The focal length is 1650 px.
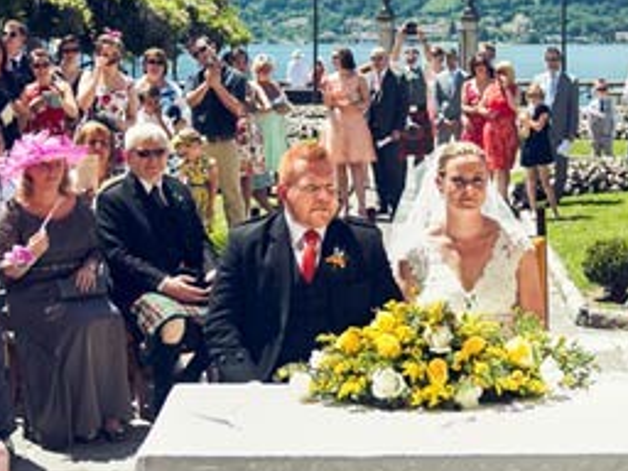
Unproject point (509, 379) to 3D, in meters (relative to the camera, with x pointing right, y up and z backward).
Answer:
(0.61, -0.45, -5.16)

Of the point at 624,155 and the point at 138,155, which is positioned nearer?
the point at 138,155

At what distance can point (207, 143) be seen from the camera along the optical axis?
651 inches

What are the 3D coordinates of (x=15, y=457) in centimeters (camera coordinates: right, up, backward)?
(-151, -113, -846)

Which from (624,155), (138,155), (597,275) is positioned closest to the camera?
(138,155)

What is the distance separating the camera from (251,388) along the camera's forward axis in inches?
218

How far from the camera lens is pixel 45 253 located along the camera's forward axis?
8.86 meters

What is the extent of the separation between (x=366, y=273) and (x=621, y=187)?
15.7 meters

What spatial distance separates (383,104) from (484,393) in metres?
13.6

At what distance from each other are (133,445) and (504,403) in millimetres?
3871

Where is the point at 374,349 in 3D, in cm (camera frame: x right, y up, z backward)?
(19, -37, -529)

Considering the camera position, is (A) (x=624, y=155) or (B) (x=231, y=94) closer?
(B) (x=231, y=94)

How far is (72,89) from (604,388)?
12908 mm

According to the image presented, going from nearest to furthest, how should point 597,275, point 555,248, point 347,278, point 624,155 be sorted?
point 347,278 < point 597,275 < point 555,248 < point 624,155

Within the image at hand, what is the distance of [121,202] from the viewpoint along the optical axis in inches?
360

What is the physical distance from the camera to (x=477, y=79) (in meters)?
18.3

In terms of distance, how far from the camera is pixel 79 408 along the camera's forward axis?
28.5 ft

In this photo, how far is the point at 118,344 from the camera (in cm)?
881

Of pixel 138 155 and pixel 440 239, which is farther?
pixel 138 155

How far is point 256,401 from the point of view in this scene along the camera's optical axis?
17.4 feet

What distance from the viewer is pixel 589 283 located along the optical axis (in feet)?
44.2

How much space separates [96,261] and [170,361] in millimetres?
677

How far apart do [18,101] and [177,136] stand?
7.85 feet
